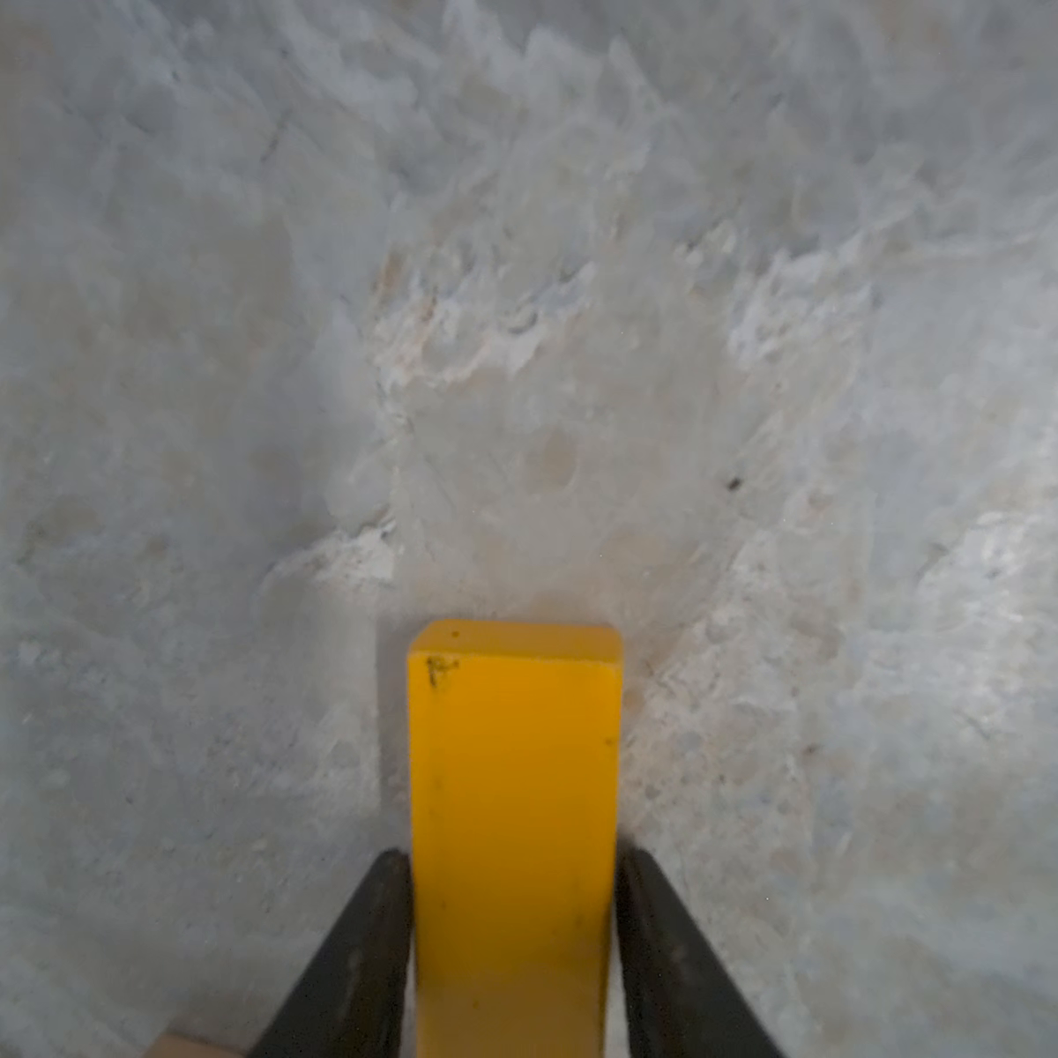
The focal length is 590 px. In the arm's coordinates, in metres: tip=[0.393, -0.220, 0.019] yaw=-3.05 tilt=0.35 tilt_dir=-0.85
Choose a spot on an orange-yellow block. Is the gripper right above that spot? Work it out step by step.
Orange-yellow block: pixel (513, 778)
Spot straight below the gripper: (518, 873)
Error right in the picture ≈ 0.001 m
Error up in the picture ≈ 0.023 m
Picture right, in the arm's axes = (cos(yaw), sin(yaw)) = (cos(-3.05), sin(-3.05)) = (-0.996, -0.091)
Picture up, in the arm's axes = (-sin(yaw), cos(yaw)) = (0.091, -0.996)
Move = error right * picture right + error up * picture up = 0.001 * (-0.996, -0.091) + 0.023 * (0.091, -0.996) = (0.001, -0.023) m
Target = tip + move = (0.393, -0.220) + (0.001, -0.023) = (0.394, -0.243) m
Length of the move = sqrt(0.001^2 + (-0.023)^2) = 0.023 m
Lined up (within 0.02 m)? 0.023 >= 0.02, so no
